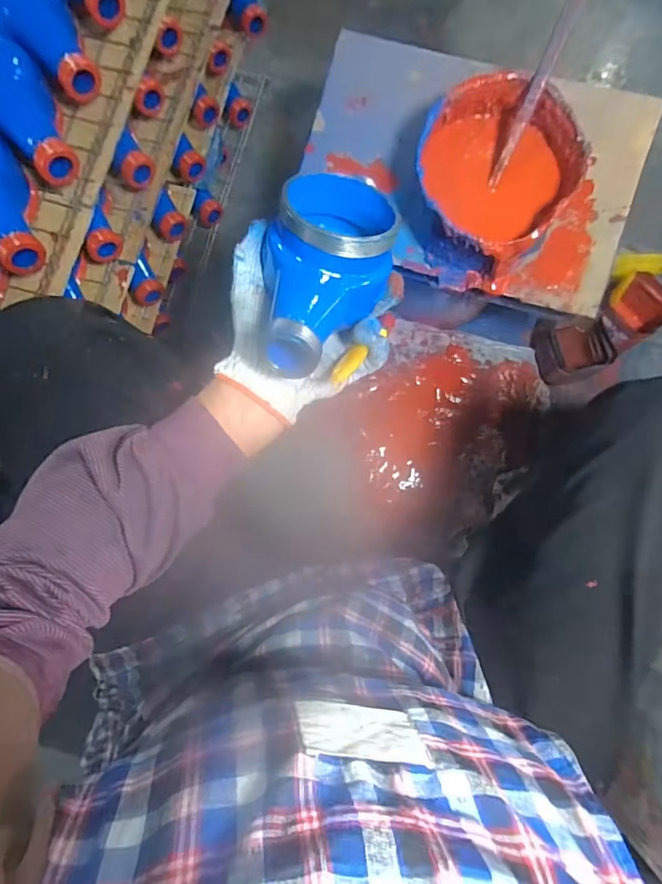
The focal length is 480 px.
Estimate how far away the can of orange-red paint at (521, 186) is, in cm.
52.1
